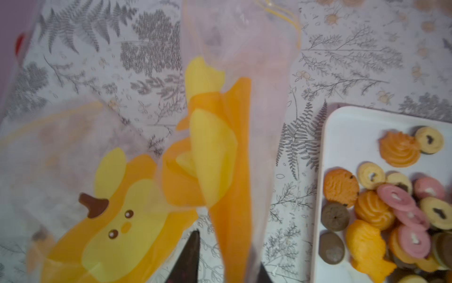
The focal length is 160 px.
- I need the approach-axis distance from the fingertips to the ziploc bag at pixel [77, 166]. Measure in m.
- 0.110m.
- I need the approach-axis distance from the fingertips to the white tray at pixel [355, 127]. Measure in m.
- 0.124m.
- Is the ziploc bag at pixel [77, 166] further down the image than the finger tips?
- No.
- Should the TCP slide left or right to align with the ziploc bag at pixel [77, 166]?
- Left.
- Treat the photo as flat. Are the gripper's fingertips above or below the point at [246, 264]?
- Above.
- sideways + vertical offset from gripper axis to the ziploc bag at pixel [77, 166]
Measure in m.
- 0.185m to the left, 0.025m down.
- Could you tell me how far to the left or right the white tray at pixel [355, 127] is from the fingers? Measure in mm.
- 170mm to the right.
